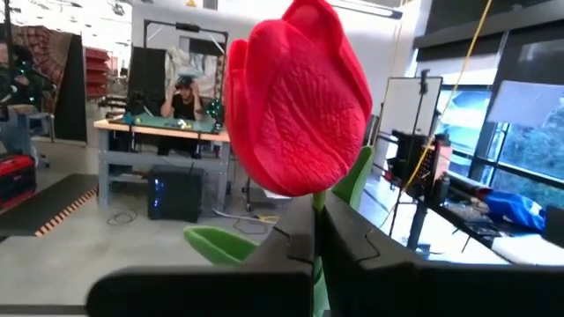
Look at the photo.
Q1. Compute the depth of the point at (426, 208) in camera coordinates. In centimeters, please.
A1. 179.3 centimeters

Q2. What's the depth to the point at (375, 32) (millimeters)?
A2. 4215 millimeters

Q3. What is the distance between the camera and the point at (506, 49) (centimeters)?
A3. 300.8 centimeters

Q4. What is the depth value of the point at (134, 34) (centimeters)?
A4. 418.6 centimeters

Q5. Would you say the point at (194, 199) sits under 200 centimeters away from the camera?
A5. nope

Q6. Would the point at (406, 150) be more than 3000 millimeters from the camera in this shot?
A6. nope

